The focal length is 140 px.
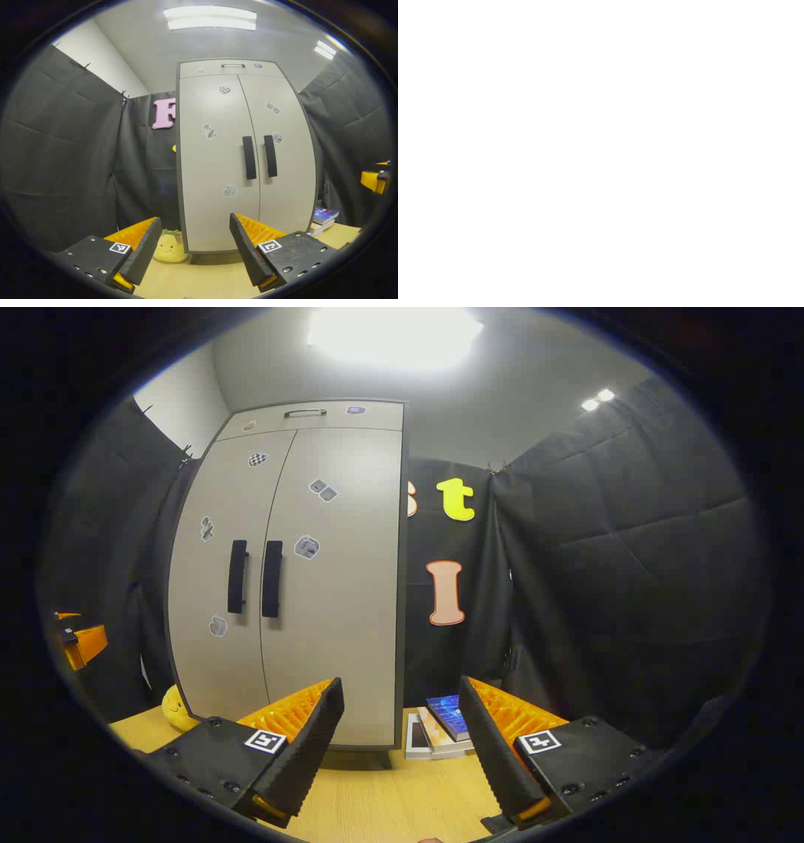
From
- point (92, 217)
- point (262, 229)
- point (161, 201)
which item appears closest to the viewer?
point (262, 229)

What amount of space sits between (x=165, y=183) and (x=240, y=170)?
68.5 centimetres

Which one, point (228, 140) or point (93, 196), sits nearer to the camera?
point (228, 140)

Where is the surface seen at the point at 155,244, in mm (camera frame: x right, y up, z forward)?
(-45, -113, 99)

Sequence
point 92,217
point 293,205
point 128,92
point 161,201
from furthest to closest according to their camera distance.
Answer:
point 128,92 > point 161,201 > point 92,217 > point 293,205

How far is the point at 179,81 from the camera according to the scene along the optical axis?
0.527m

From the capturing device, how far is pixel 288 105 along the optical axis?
435 millimetres

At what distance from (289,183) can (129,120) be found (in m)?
1.234

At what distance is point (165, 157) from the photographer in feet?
3.215

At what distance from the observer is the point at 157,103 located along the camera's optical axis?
1.105 meters

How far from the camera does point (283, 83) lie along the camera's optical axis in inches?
18.02

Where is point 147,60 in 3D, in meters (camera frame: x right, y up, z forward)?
(-0.831, 1.673, 1.579)

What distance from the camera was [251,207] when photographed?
389mm

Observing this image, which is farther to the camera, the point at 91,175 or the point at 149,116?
the point at 149,116

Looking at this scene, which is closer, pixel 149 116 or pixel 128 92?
pixel 149 116

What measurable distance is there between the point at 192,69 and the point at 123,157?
87.7cm

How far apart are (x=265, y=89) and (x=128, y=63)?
2.280 m

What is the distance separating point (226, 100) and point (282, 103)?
238mm

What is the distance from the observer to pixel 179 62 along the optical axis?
567 millimetres

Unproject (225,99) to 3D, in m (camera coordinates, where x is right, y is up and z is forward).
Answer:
(0.105, 0.220, 0.474)

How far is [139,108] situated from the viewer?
1092 millimetres

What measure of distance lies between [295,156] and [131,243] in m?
0.528

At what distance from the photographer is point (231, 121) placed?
1.486ft
